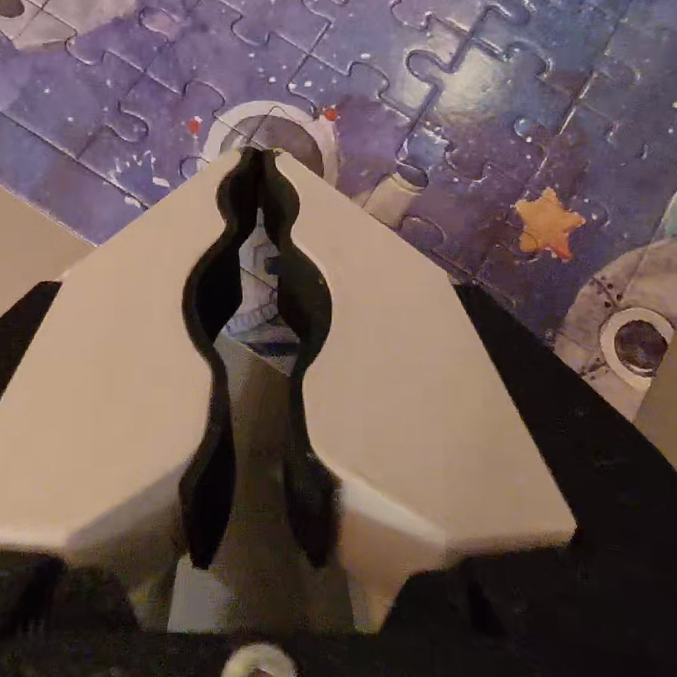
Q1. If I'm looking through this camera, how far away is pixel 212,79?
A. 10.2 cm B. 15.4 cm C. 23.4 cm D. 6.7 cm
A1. B

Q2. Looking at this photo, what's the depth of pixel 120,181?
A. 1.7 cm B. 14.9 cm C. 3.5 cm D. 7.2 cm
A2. B

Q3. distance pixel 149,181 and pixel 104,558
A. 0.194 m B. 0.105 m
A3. B

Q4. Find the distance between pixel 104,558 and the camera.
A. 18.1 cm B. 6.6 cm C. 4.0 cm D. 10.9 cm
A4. B

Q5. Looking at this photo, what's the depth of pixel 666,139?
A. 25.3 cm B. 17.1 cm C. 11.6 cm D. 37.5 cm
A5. B

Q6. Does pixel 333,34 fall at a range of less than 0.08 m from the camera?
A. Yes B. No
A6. B

